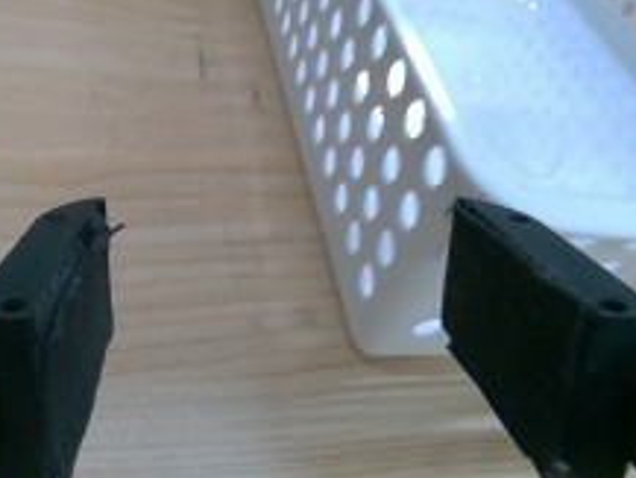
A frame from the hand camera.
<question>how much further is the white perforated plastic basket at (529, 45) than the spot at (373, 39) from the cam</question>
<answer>Roughly 15.7 cm farther from the camera.</answer>
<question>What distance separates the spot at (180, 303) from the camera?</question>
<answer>Roughly 18.4 cm from the viewpoint.</answer>
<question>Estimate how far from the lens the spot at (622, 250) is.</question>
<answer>It's about 12.6 cm away.</answer>
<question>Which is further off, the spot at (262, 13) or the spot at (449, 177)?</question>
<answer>Farther: the spot at (262, 13)</answer>
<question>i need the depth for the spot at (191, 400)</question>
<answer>It's 16.8 cm away.</answer>
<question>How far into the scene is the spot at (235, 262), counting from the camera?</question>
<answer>Around 19.9 cm.</answer>
